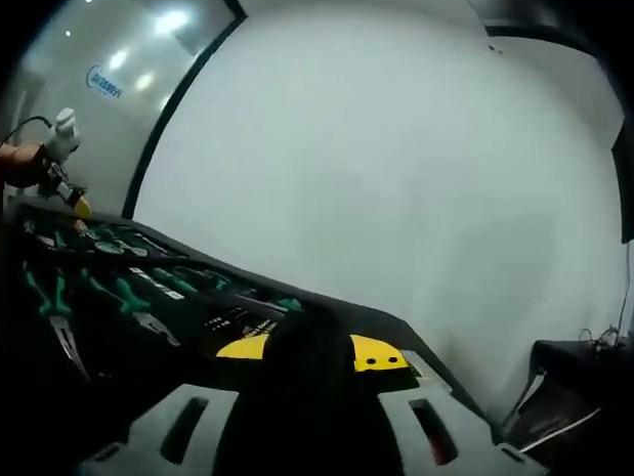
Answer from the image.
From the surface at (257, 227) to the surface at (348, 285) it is 13 inches.
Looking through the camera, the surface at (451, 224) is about 22 inches away.
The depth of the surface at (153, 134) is 31 inches.
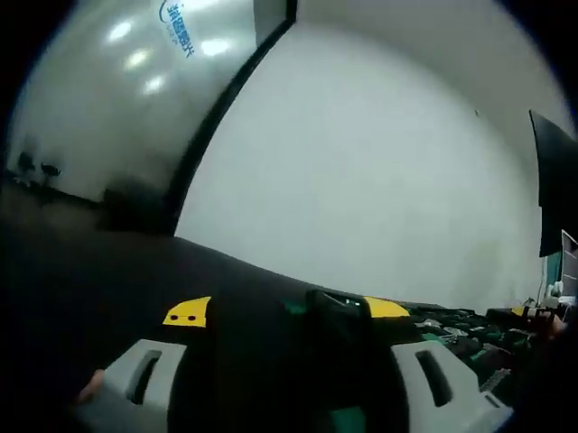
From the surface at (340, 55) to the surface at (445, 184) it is 35 inches.
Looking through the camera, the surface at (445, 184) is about 28 inches away.
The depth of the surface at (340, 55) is 30 inches.
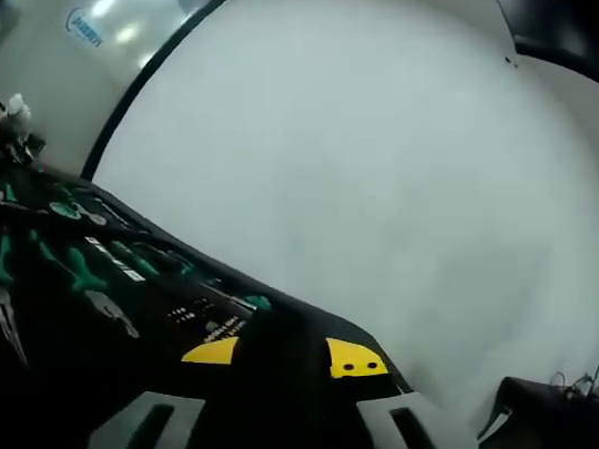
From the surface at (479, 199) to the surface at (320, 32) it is 34 inches.
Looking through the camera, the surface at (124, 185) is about 28 inches away.
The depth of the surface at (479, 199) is 23 inches.
